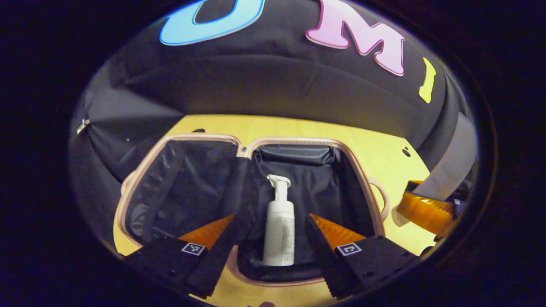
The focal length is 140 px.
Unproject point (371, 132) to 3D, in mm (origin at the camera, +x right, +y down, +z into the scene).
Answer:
(430, -108, 493)

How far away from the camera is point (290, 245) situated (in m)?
0.152

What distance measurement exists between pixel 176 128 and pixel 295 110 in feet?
1.577

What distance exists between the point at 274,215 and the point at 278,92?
1.259 ft

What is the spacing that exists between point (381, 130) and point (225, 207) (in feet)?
2.220

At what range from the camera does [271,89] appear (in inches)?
15.25

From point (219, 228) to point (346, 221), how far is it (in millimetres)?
219

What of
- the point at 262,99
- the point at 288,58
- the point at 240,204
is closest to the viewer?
the point at 240,204

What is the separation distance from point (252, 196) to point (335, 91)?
1.346 ft

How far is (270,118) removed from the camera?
1.681 feet

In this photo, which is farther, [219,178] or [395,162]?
[395,162]

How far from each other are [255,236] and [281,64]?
0.451 metres

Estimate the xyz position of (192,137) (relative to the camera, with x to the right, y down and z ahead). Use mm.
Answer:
(-201, -46, 306)

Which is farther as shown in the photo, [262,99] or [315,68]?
[262,99]

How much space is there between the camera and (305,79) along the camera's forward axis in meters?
0.346

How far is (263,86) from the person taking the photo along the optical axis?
14.87 inches

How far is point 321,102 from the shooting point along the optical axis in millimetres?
417

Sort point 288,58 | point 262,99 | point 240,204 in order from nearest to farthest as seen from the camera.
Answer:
1. point 240,204
2. point 288,58
3. point 262,99

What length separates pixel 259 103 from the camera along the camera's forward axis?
1.457 feet

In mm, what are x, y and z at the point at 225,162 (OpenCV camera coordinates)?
(-94, 20, 262)

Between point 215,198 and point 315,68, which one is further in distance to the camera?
point 315,68

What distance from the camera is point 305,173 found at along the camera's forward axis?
0.993 ft

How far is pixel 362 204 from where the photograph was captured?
0.618 feet
